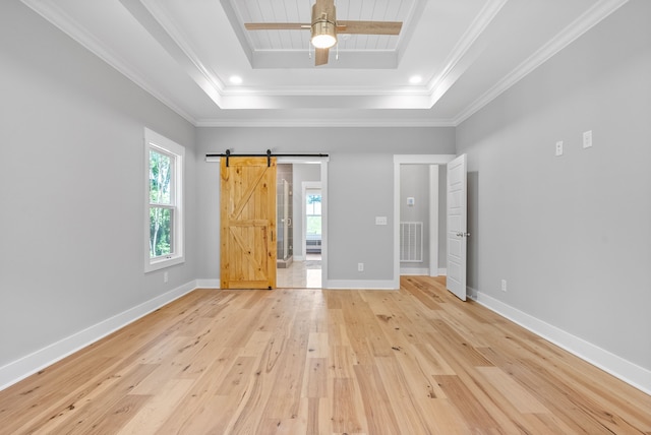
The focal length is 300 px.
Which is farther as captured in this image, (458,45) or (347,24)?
(458,45)

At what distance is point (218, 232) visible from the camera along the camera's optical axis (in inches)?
189

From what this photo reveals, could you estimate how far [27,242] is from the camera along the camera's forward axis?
6.84ft

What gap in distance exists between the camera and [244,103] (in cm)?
418

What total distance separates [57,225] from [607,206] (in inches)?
161

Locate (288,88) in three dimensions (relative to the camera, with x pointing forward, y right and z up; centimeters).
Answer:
(409, -50, 173)

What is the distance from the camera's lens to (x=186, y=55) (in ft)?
10.2

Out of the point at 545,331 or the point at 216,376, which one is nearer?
the point at 216,376

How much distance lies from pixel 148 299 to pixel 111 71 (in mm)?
2409

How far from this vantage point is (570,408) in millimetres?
1737

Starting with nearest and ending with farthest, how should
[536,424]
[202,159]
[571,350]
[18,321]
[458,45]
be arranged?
[536,424] → [18,321] → [571,350] → [458,45] → [202,159]

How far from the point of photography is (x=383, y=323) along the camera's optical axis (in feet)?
10.4

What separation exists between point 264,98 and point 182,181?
5.49ft

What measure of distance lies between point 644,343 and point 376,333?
184cm

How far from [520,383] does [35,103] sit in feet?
12.6

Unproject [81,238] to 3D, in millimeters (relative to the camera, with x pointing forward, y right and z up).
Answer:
(2543, -2042, -175)

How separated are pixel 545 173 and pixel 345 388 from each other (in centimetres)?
260

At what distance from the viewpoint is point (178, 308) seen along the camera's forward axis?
369 centimetres

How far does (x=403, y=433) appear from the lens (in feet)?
4.98

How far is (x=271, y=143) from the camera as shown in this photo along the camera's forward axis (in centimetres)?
478

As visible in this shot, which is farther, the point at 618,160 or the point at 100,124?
the point at 100,124

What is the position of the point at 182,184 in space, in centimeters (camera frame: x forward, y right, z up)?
(437, -206, 48)

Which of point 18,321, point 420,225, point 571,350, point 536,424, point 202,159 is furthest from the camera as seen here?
point 420,225
